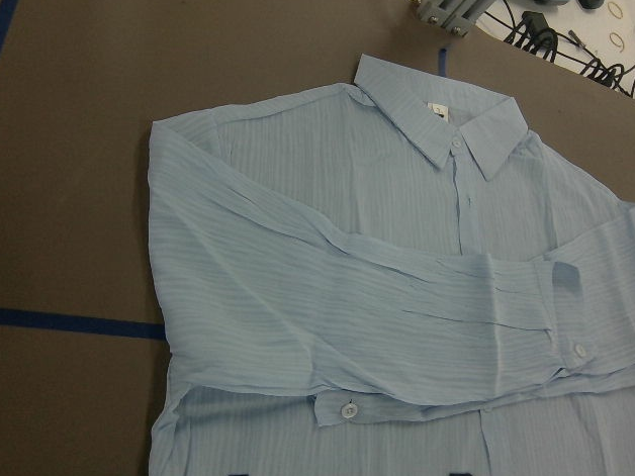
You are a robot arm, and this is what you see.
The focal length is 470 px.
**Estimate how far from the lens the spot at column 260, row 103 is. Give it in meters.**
0.407 m

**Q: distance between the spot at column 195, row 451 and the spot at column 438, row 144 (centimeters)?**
35.6 cm

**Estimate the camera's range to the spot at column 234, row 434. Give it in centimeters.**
30.8 cm

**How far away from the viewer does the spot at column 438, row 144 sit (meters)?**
0.479 m

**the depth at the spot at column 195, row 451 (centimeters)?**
29.5 cm

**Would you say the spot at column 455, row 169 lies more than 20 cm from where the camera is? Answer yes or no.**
yes

